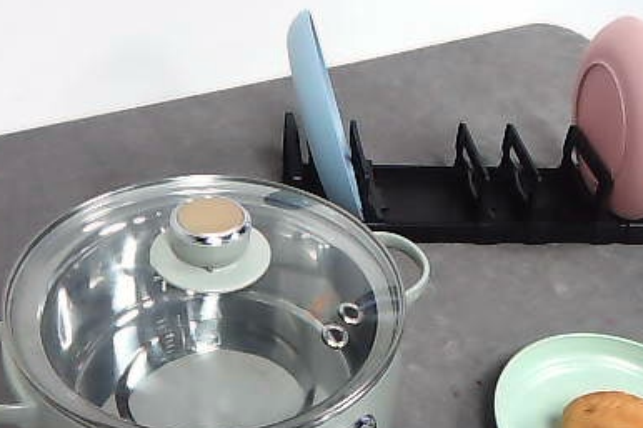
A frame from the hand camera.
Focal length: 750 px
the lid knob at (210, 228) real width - 4.7 cm
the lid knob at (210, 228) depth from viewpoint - 43.7 cm
